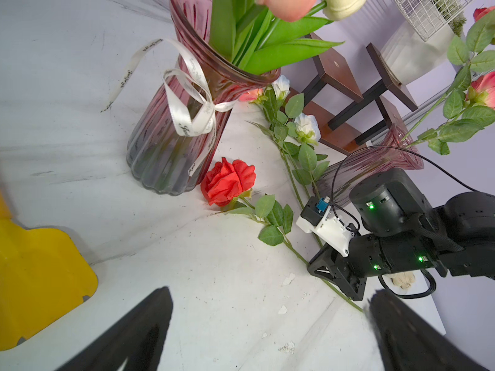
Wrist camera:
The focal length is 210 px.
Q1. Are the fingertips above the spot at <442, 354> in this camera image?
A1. Yes.

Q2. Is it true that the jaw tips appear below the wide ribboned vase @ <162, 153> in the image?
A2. Yes.

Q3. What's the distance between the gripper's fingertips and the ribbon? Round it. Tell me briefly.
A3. It measures 12cm.

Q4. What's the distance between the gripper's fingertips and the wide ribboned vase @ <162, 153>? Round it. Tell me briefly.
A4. It measures 20cm.

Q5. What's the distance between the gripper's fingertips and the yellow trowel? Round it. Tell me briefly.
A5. It measures 23cm.

